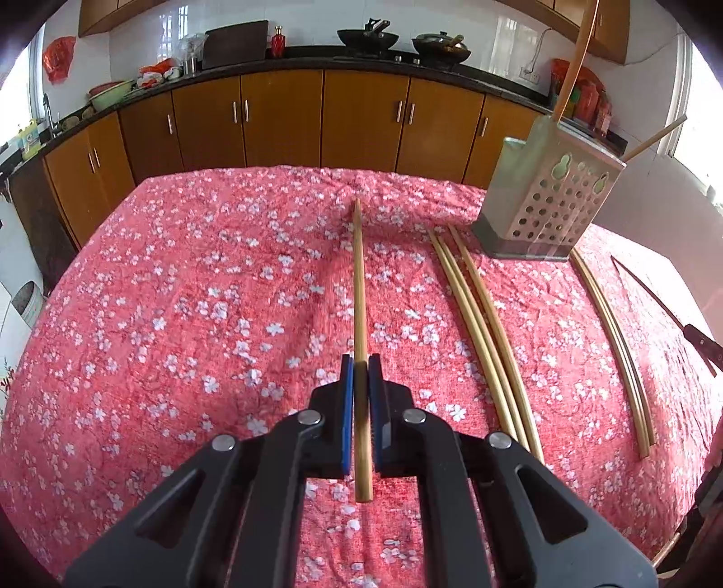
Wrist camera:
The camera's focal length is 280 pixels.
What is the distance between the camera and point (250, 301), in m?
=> Approximately 0.19 m.
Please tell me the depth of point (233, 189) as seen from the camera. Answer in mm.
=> It's 286 mm away.
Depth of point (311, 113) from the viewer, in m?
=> Around 1.06 m.
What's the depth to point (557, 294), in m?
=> The depth is 0.23 m.
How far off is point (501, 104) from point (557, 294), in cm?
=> They're about 133 cm apart.
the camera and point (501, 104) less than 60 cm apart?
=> no
